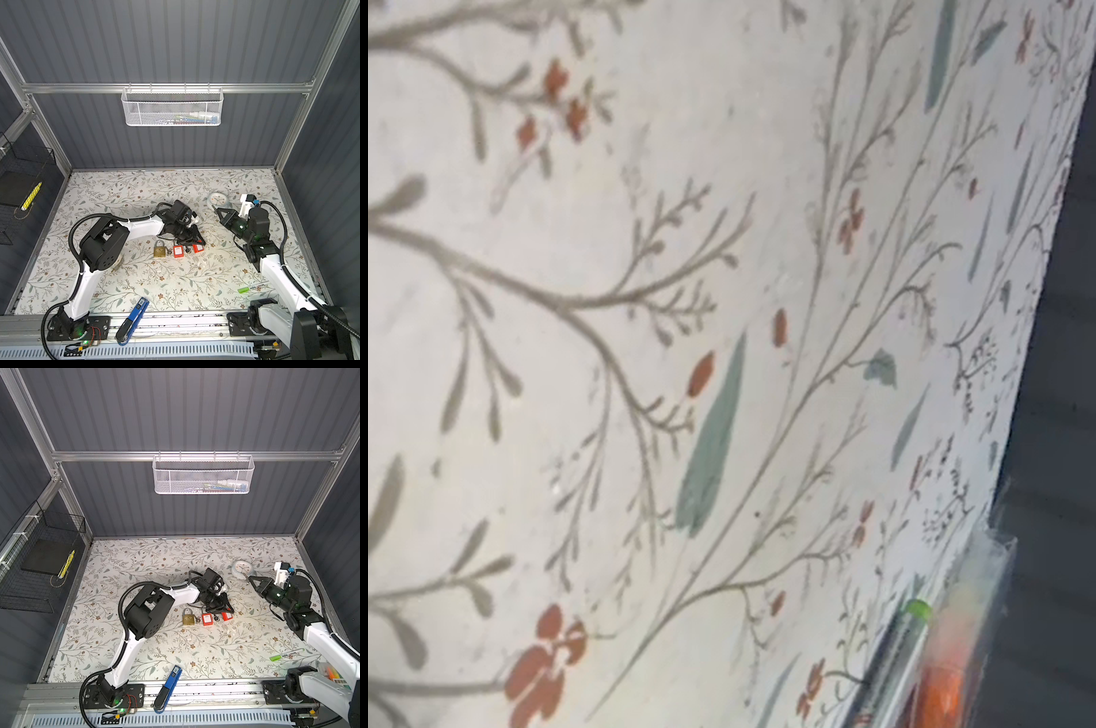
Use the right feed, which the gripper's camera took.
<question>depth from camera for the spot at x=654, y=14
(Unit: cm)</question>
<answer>The spot at x=654, y=14 sits about 11.3 centimeters away.</answer>
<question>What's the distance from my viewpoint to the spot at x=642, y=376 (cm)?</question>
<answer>Depth: 13.0 centimeters.</answer>
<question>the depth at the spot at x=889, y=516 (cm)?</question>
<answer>Around 30.4 centimeters.</answer>
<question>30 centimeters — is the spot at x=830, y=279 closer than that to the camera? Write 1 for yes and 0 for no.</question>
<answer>1</answer>
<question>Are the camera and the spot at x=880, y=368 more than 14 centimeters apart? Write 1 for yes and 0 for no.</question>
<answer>1</answer>
